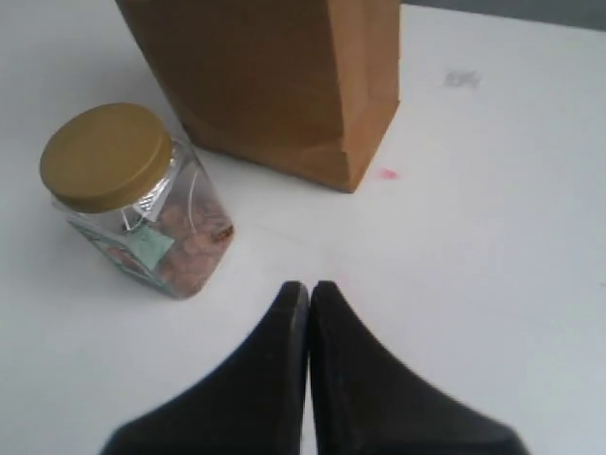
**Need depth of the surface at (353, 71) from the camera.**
Roughly 38.1 centimetres

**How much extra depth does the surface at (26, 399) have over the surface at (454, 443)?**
Roughly 37.0 centimetres

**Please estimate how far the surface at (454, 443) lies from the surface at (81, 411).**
Roughly 43.2 centimetres

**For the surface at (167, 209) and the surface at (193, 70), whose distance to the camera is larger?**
The surface at (193, 70)

